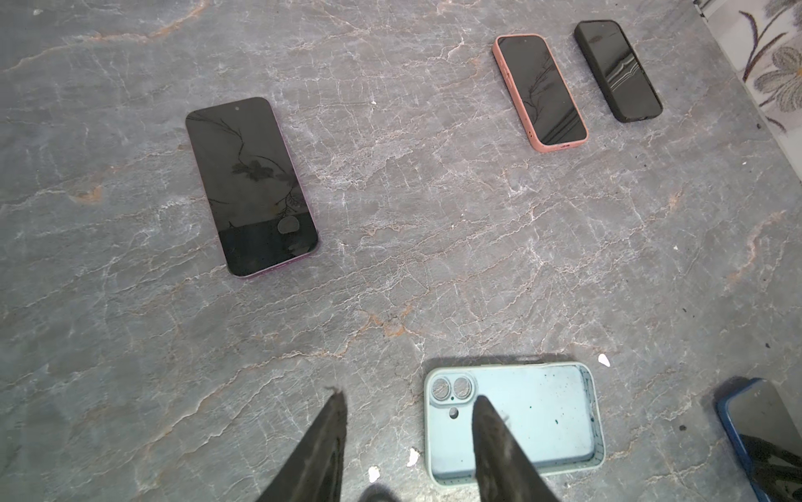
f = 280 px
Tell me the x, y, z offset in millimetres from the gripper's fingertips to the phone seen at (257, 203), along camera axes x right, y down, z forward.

(-125, -85, 137)

